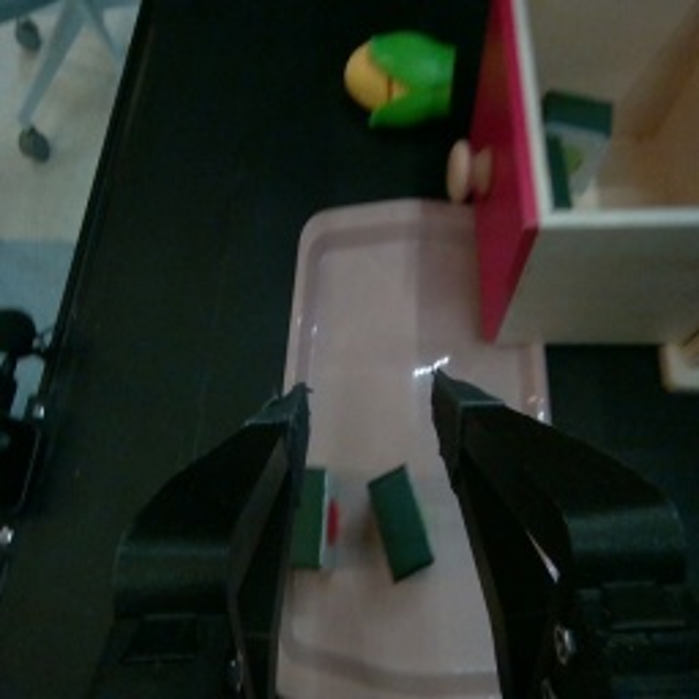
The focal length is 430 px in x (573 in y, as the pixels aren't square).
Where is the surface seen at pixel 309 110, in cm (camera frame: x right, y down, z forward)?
(-3.3, -14.1, 33.9)

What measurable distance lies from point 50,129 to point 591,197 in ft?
3.704

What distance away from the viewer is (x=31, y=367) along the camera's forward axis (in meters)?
0.287

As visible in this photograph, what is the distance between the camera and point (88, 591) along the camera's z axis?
0.787 ft

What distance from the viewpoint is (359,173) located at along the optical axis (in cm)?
31.5

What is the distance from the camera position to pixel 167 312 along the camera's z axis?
0.293m

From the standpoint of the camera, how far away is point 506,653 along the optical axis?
10.0cm

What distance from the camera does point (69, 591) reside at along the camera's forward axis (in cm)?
24.1

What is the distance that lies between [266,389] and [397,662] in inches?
5.37

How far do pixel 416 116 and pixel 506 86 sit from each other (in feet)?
0.330

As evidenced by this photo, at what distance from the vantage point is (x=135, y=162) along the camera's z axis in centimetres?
34.1

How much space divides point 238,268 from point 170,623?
0.246 metres

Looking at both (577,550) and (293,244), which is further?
(293,244)

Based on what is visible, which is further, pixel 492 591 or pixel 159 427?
pixel 159 427

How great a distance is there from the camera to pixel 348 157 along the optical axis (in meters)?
0.320

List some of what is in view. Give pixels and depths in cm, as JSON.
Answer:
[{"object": "plate", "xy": [380, 301], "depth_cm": 27.6}]

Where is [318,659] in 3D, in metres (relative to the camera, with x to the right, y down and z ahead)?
(-0.017, 0.119, 0.217)

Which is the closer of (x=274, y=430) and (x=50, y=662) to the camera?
(x=274, y=430)
